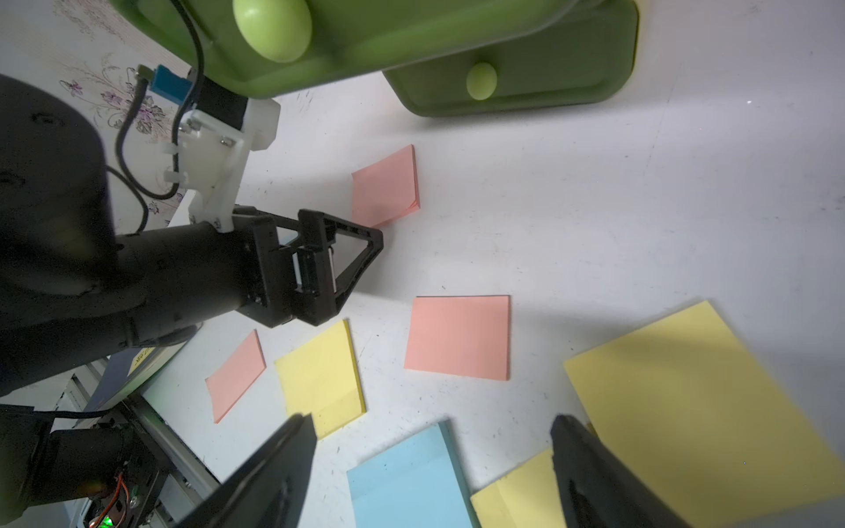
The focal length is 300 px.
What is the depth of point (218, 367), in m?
0.333
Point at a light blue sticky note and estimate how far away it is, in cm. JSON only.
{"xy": [409, 490], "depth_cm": 18.3}
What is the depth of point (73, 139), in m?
0.096
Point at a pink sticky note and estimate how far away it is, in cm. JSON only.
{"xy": [459, 339], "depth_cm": 21.0}
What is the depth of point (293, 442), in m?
0.090
